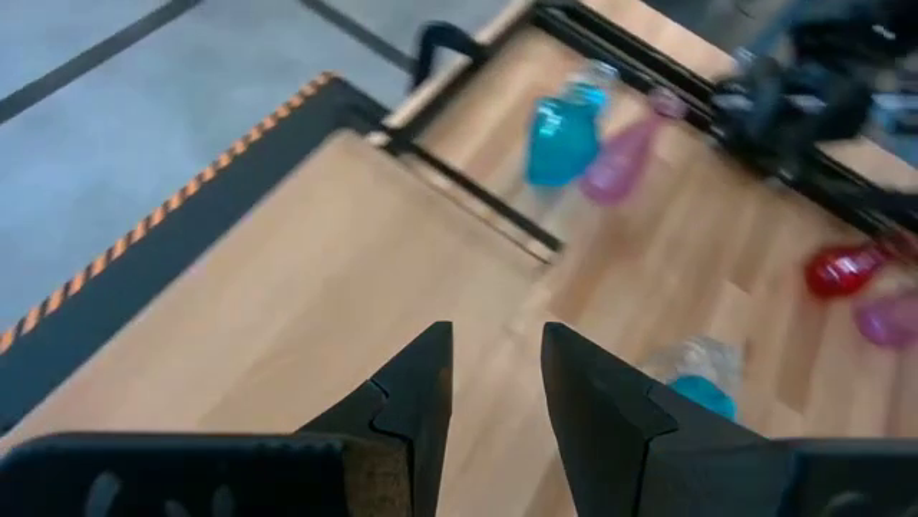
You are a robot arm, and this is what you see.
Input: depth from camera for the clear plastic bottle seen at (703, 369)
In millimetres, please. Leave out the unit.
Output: 455
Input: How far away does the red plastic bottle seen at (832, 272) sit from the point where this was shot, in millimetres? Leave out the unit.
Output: 558
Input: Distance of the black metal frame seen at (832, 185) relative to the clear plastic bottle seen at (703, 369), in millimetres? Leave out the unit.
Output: 388
